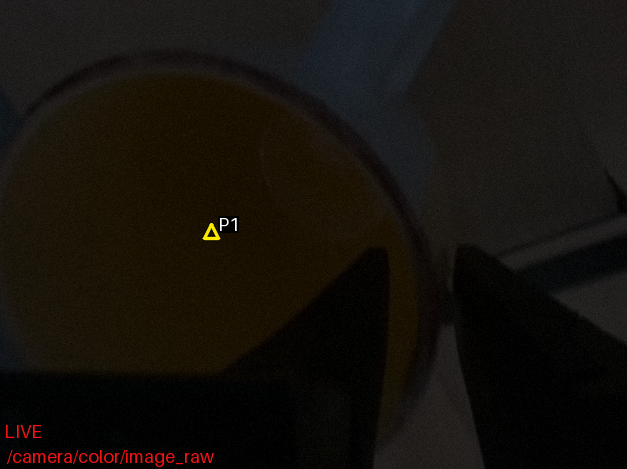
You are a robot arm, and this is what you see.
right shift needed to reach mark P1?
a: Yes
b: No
b
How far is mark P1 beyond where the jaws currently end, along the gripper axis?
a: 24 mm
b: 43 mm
b
